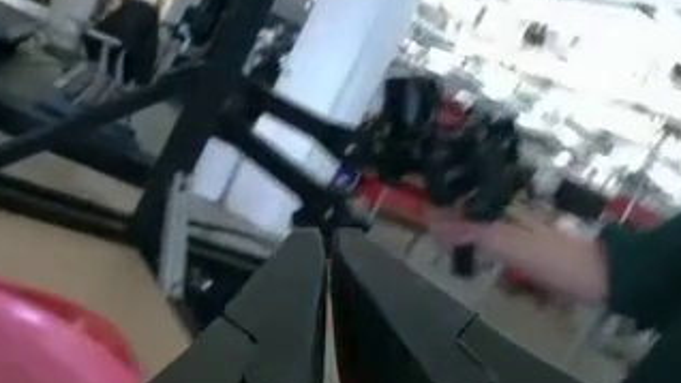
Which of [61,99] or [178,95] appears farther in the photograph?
[61,99]

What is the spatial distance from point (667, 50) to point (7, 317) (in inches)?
203.04

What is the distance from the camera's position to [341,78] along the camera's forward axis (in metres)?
4.463

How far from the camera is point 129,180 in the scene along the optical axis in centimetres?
98.1

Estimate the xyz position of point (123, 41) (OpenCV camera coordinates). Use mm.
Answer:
(-1571, -1080, 4803)

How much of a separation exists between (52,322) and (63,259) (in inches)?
8.65

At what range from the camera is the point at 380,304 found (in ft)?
0.261

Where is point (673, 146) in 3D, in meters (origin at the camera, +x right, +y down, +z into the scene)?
(2.238, -0.318, 4.943)

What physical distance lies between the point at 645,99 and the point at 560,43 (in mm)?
694

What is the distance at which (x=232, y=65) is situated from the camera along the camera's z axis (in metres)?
0.795

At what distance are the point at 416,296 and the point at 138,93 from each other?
0.734 meters

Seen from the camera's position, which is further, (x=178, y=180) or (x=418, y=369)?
(x=178, y=180)

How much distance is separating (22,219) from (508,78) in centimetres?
493.7

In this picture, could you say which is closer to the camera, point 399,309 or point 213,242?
point 399,309

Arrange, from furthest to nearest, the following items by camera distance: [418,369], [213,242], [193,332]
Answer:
1. [213,242]
2. [193,332]
3. [418,369]

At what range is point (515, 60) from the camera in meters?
5.287

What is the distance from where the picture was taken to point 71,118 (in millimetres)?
741

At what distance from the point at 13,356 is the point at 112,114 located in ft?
1.172

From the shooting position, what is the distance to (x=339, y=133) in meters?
1.009

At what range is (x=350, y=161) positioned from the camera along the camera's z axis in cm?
97.9

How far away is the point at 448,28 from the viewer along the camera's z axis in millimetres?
5425

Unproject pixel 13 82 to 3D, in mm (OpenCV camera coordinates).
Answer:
(-507, -169, 1018)

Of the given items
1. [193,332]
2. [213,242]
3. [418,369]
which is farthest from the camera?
[213,242]
